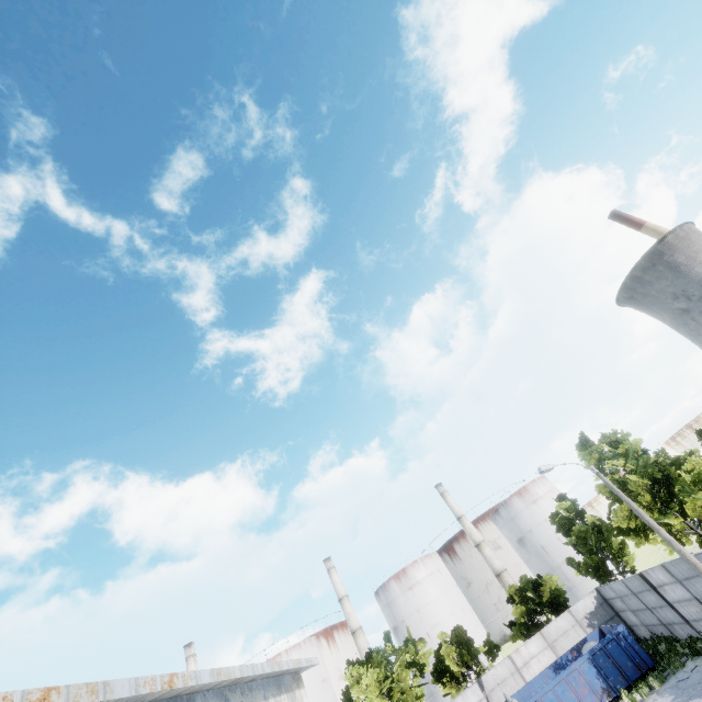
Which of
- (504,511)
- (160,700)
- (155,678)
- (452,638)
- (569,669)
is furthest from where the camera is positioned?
(504,511)

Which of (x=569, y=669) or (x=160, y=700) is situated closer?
(x=160, y=700)

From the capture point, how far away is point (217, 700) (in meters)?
6.13

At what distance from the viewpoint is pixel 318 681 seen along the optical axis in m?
53.2

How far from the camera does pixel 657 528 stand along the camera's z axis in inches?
669

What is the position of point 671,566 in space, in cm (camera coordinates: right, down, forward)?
(1760, 1182, 1925)

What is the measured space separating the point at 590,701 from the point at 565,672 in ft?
4.94

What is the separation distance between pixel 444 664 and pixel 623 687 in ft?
47.0

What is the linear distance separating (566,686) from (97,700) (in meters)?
27.8

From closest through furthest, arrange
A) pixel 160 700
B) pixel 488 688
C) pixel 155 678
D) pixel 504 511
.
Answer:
1. pixel 155 678
2. pixel 160 700
3. pixel 488 688
4. pixel 504 511

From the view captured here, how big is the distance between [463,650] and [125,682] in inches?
1329

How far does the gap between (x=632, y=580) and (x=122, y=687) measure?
3053cm

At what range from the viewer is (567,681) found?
67.9 feet

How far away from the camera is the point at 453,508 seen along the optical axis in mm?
62094

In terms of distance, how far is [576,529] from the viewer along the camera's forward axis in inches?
1220

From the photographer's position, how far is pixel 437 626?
51812mm

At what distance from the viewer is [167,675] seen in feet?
15.8

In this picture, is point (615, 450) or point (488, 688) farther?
point (488, 688)

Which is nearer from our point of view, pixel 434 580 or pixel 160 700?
pixel 160 700

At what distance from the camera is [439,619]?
52375 mm

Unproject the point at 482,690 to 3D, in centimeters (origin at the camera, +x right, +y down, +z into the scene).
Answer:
(970, 2512, 2597)

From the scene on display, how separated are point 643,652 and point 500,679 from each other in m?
10.7

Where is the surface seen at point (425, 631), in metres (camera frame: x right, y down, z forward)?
(10.96, 41.47, 51.94)
